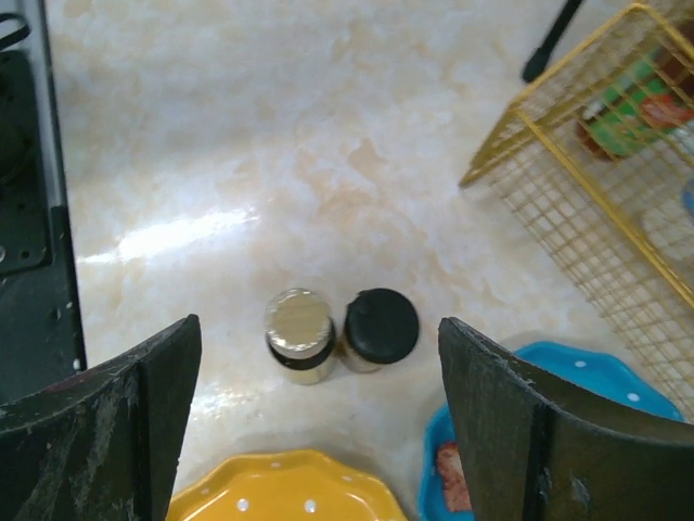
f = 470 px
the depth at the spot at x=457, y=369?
About 0.129 meters
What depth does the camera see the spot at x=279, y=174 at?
About 0.384 meters
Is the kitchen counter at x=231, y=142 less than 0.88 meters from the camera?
Yes
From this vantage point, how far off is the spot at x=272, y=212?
About 0.374 meters
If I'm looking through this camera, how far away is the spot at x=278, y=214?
About 0.374 meters
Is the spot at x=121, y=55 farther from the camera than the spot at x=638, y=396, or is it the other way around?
The spot at x=121, y=55
